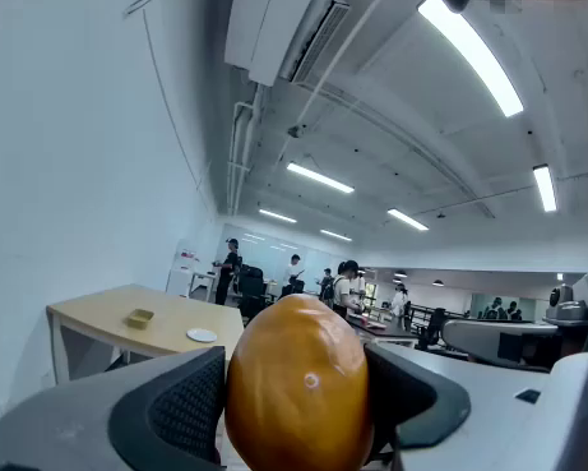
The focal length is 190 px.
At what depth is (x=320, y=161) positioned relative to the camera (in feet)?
12.62

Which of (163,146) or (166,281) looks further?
(166,281)

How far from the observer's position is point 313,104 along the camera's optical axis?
96.68 inches

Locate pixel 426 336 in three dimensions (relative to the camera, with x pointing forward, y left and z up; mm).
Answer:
(3277, -2824, -2070)

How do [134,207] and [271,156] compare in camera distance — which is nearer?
[134,207]

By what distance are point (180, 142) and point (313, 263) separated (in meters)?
4.61

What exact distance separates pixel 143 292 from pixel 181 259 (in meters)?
1.34

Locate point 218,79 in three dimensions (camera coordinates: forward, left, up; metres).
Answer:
(1.731, 0.798, 1.712)

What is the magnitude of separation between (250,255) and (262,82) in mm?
4442

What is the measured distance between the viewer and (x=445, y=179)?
3.04 metres

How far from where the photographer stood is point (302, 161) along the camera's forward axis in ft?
13.18

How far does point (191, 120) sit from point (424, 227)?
431.4cm

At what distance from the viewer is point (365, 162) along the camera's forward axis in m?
3.46

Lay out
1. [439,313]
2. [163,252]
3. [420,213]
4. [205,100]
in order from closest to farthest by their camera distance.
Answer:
[205,100], [163,252], [439,313], [420,213]

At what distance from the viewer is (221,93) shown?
2.02m

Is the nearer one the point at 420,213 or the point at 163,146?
the point at 163,146

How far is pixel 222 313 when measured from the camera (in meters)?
1.36

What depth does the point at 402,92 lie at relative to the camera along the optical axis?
1.73m

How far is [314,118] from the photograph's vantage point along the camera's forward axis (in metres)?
2.73

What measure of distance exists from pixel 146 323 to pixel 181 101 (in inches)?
61.81

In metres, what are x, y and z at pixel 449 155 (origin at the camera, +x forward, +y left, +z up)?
(2.303, -2.259, 1.219)

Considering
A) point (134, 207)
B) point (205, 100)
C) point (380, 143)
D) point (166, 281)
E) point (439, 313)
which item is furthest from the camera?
point (439, 313)

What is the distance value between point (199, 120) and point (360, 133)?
2276 mm
